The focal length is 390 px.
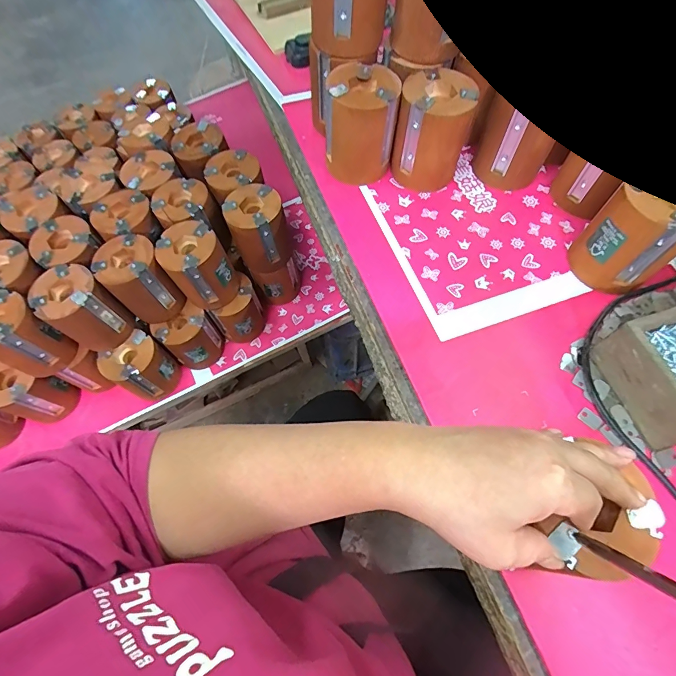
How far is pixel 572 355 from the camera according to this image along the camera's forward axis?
384 mm

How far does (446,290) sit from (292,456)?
27.2 centimetres

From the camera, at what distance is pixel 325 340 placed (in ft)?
3.45

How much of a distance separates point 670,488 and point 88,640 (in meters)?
0.42

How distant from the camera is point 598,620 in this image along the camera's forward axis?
0.29m

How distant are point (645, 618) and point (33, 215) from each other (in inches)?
31.53

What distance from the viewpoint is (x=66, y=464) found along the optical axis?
0.22m

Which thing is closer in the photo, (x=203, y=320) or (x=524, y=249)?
(x=524, y=249)

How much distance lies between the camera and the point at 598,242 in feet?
1.26

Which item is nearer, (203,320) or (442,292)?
(442,292)

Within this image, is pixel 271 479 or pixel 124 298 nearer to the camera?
pixel 271 479

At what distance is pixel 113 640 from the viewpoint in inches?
6.08

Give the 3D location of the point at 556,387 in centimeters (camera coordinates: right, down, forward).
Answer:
(20.6, 4.7, 37.2)

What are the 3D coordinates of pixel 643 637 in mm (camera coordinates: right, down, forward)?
(220, 216, 284)

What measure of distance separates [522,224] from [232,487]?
0.43m

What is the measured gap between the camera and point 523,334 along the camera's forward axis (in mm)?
396

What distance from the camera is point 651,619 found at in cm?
29.0

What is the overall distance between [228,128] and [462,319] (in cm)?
85.4

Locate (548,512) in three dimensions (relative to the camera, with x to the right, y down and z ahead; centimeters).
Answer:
(10.1, 8.4, 18.9)

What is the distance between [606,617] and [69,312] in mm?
598

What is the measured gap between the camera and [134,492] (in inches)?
8.71

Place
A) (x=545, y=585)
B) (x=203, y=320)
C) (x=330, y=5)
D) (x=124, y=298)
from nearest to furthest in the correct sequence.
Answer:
1. (x=545, y=585)
2. (x=330, y=5)
3. (x=124, y=298)
4. (x=203, y=320)

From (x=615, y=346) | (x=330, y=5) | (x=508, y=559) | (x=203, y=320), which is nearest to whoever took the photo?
(x=508, y=559)
